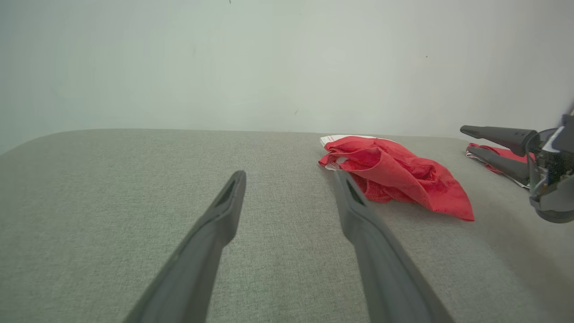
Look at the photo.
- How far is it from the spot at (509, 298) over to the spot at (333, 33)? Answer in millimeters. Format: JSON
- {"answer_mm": 553}
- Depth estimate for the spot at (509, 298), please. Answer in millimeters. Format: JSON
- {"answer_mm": 178}
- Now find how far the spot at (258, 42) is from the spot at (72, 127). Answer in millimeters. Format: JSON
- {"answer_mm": 495}
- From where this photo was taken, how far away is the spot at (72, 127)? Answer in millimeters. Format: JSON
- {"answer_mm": 515}
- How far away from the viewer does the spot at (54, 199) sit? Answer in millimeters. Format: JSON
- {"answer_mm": 218}
